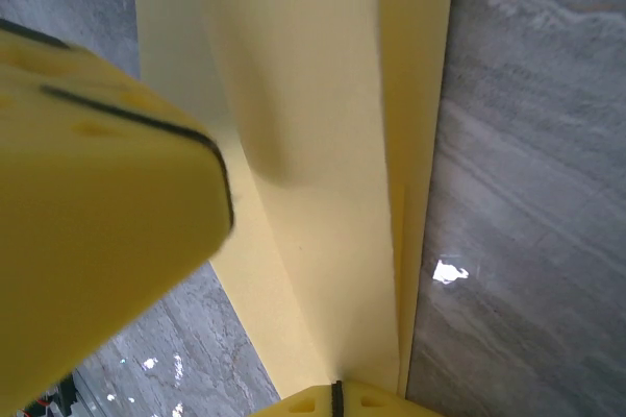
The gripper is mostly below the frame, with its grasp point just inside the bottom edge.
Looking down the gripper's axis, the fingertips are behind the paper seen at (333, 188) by 0.01 m.
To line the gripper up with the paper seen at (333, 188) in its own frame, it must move 0.05 m up.
